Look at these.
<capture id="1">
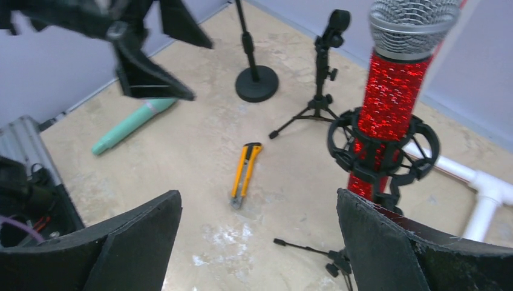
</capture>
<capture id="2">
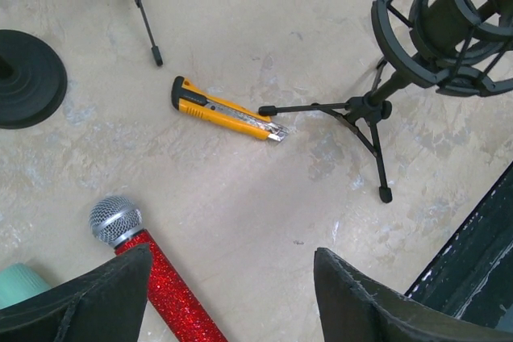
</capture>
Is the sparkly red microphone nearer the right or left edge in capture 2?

left

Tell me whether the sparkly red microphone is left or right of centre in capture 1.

right

